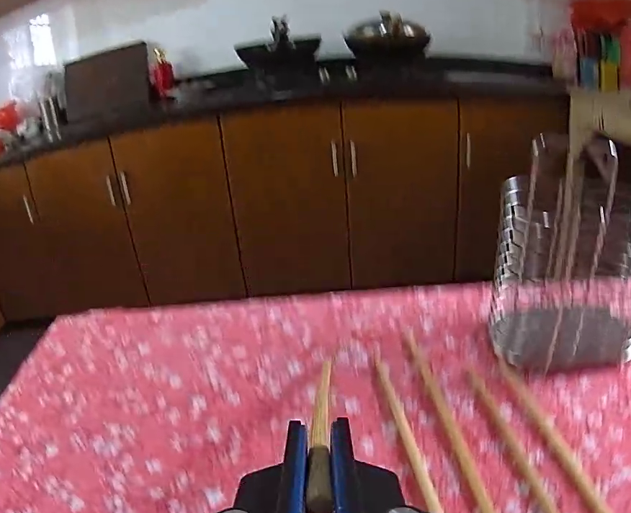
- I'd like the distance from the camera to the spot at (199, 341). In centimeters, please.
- I'd say 37.9 cm.
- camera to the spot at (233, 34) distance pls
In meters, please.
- The depth is 1.673 m.
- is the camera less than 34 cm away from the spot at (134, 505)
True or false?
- true
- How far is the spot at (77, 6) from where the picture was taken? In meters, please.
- About 1.571 m.
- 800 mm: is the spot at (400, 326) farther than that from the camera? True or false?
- false
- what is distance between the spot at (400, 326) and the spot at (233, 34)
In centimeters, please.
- Approximately 168.5 cm.
